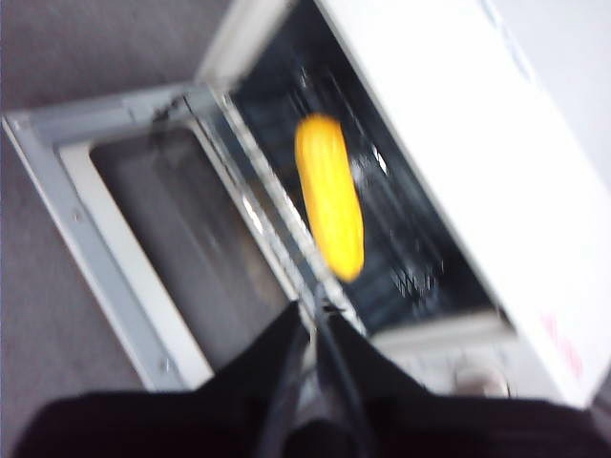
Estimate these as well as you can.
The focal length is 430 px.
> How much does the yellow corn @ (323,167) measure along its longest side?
13.9 cm
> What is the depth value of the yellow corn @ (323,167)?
33.7 cm
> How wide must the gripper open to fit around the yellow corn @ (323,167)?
4.1 cm
